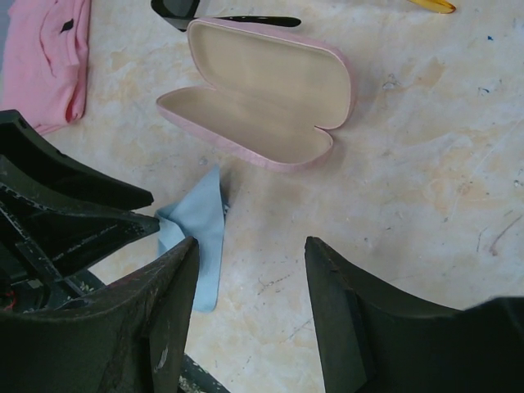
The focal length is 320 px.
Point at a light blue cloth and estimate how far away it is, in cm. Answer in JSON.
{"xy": [197, 216], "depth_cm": 29.4}
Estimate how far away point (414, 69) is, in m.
0.22
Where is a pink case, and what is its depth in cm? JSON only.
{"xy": [281, 88], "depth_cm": 27.0}
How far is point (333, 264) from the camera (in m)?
0.10
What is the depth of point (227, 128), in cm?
28.4
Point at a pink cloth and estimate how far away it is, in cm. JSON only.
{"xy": [46, 52], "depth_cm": 44.7}
